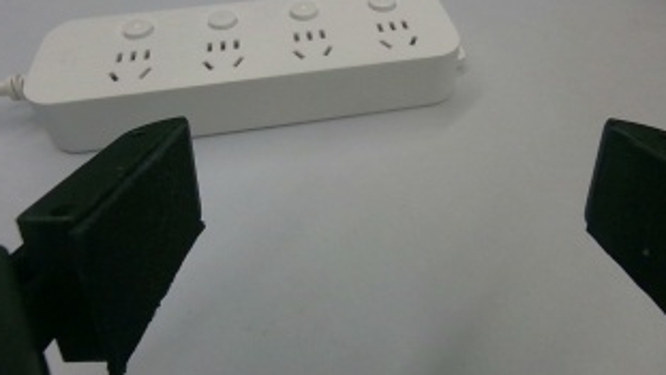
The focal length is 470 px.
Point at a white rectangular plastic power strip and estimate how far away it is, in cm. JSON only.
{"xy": [247, 65], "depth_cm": 21.6}
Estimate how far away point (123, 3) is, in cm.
31.1
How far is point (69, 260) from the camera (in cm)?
6.4
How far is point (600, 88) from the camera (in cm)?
25.1
